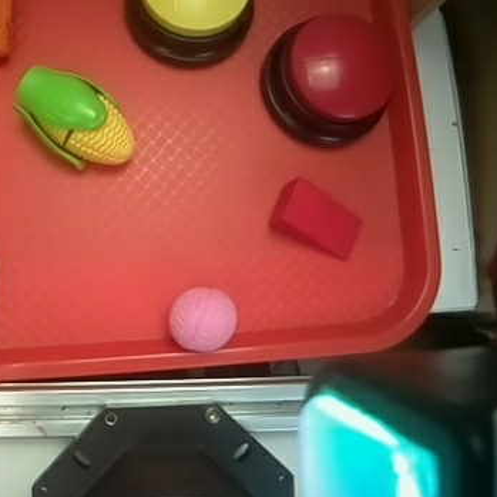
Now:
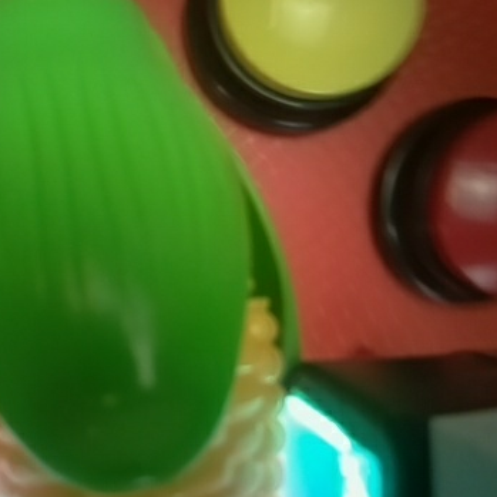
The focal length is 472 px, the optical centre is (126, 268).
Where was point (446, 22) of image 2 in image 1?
out of view
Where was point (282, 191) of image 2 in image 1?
[210, 103]
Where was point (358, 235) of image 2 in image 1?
[265, 120]
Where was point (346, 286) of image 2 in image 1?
[267, 153]
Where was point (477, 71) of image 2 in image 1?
[311, 11]
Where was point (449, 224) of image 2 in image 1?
[308, 86]
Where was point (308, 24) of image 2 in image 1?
out of view
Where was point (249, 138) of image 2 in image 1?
[182, 76]
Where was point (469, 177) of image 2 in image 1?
[310, 57]
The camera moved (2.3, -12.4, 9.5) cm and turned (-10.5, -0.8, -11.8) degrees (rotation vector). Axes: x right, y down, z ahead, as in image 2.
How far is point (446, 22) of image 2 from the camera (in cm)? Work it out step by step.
Match in image 1: out of view, so can't triangulate
Depth ≈ 19.2 cm
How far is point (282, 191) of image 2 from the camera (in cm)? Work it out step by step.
Match in image 1: (210, 103)
Lens distortion: small
With the camera's turn undone = (210, 103) rotated by (10.5, 0.8, 11.8) degrees = (268, 22)
Disparity in y = 22 − 191 = -169 px
Pixels from centre = 22 − 268 = -246 px
Depth = (focal length × move down − pixels from centre × move ahead) / disparity = (472 × (-12.4) − (-246) × 9.5) / (-169) = (-5852.8 − (-2337)) / (-169) = -3515.8 / (-169) = 20.8 cm
